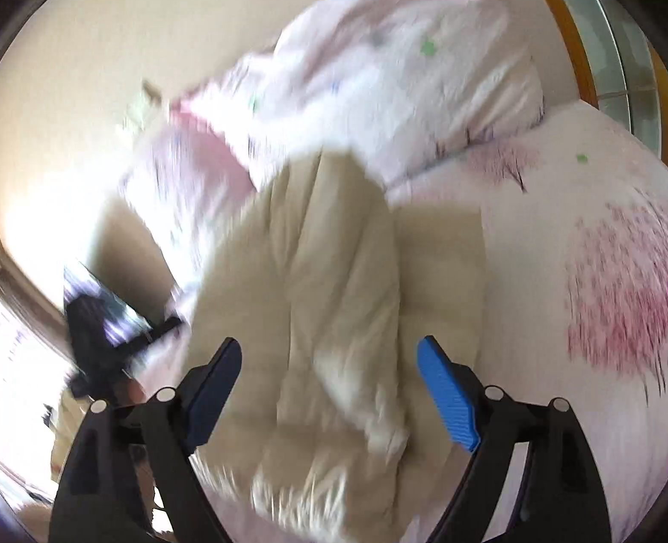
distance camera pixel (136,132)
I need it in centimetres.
Approx. 44.8 centimetres.

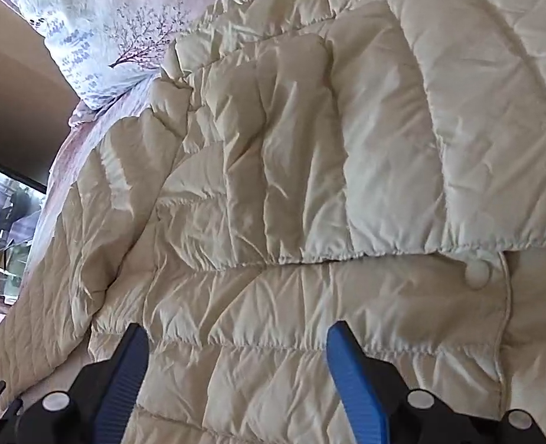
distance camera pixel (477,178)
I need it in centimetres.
Approx. 10.8 centimetres.

